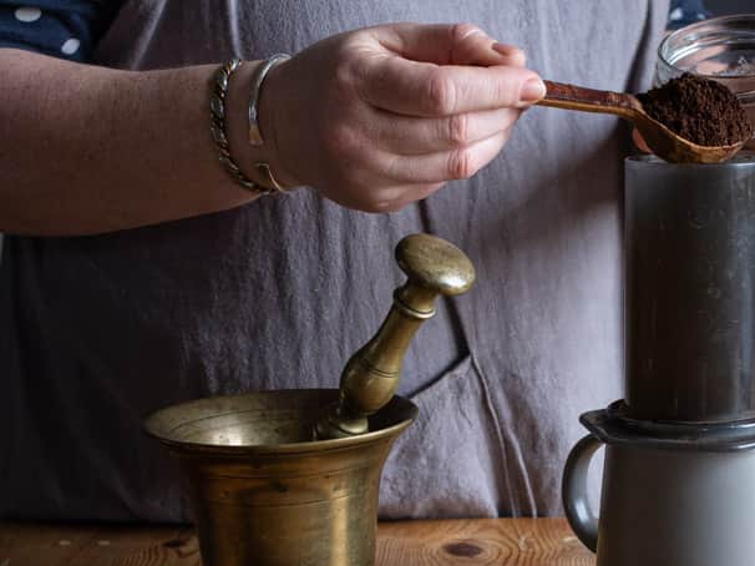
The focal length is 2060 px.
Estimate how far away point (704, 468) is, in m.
0.902
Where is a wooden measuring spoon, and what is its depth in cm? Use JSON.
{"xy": [638, 119], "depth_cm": 92.8}
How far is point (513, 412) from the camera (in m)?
1.138
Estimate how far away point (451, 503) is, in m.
1.128
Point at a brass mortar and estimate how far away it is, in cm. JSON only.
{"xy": [309, 459], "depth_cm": 88.1}
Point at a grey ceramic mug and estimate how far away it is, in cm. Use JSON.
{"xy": [692, 532], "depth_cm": 90.5}
